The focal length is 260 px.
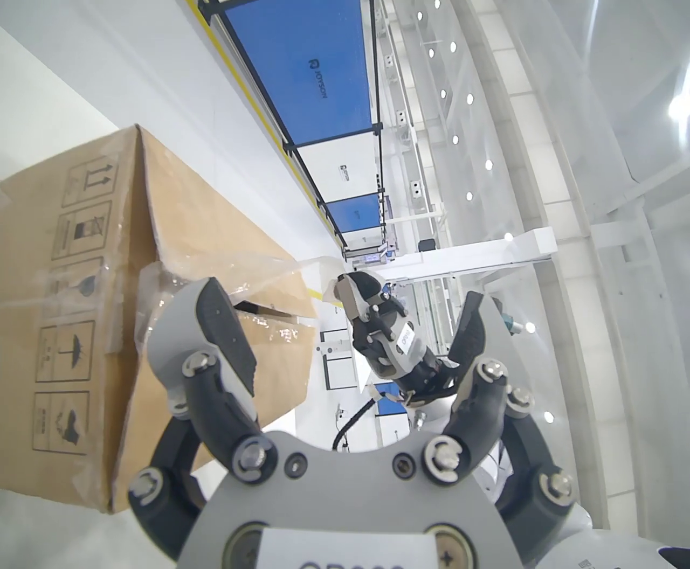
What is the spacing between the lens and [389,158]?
6133 millimetres

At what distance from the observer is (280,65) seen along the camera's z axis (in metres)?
2.045

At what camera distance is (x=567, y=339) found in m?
4.979

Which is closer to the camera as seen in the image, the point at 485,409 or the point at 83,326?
the point at 485,409

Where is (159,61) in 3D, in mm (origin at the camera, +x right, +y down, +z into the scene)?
(-952, -1100, 1167)

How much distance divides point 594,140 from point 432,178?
322.5 cm

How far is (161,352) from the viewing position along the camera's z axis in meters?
0.078

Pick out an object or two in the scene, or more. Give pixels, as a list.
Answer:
- loose tape (253, 275)

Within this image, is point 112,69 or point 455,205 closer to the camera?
point 112,69

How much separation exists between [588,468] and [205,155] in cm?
776.6

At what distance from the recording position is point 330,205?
4210 millimetres

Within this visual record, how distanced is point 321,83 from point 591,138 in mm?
4855

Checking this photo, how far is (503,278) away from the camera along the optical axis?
6.012 meters

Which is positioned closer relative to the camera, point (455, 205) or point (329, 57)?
point (329, 57)

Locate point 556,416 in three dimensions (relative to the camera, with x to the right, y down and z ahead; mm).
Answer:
(4287, 2784, 5144)

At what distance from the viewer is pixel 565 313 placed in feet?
16.304

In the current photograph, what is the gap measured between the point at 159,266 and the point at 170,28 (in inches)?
76.76

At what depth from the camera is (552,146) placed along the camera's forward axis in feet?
15.700
